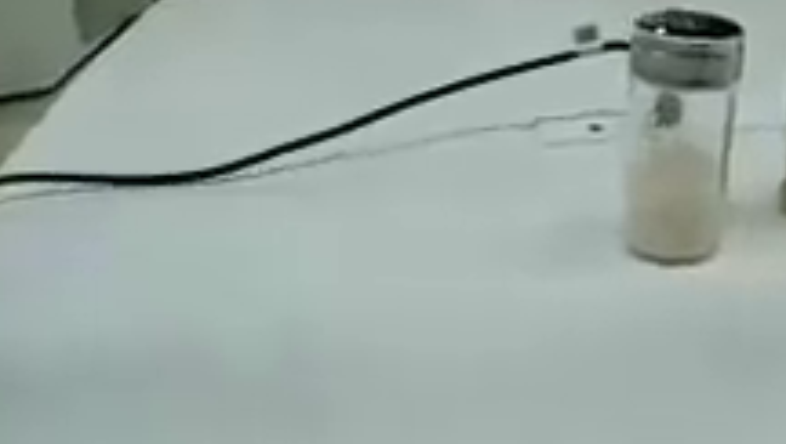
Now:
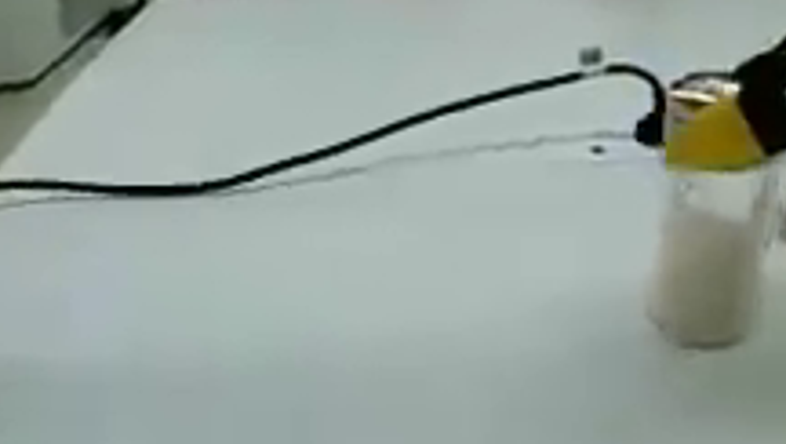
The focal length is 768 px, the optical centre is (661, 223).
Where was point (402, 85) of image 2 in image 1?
[402, 72]
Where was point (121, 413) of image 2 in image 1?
[111, 392]
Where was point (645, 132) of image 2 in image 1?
hidden
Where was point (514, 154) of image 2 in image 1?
[512, 135]
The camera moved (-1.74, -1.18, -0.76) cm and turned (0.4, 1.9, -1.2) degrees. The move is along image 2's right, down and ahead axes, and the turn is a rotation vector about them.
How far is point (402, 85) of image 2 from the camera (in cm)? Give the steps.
In image 1: (402, 72)
Lens distortion: too large to triangulate
Estimated depth ≈ 62.5 cm
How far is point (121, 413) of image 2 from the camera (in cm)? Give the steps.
In image 1: (111, 392)
Lens distortion: too large to triangulate
Estimated depth ≈ 27.4 cm
